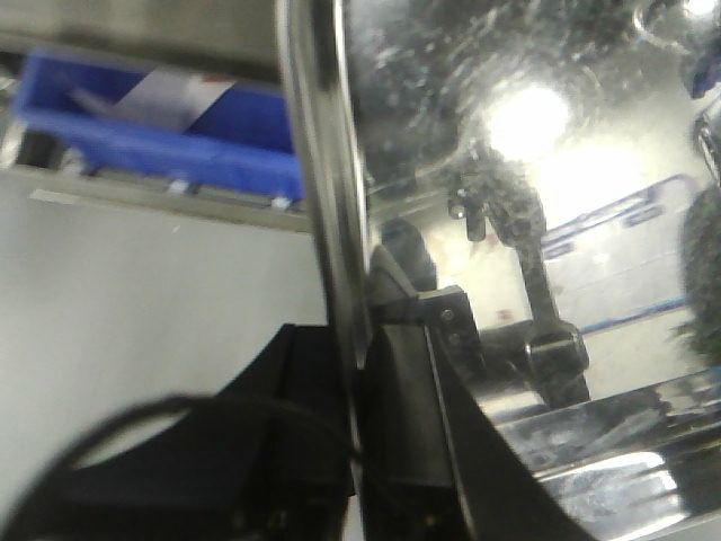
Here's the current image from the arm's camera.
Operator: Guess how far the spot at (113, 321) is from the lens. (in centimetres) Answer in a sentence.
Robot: In this image, the depth of the spot at (113, 321) is roughly 105.0 centimetres.
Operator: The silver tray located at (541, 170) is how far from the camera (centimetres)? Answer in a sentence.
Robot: The range from the camera to the silver tray located at (541, 170) is 14.8 centimetres.
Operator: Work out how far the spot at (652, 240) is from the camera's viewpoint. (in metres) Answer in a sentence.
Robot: The distance between the lens and the spot at (652, 240) is 0.165 metres.
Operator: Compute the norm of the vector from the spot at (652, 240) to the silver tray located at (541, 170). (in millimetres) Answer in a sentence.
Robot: The actual distance between the spot at (652, 240) and the silver tray located at (541, 170) is close to 46 millimetres.
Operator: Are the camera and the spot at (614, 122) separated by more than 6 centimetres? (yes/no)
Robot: yes
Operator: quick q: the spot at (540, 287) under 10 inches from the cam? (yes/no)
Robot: yes
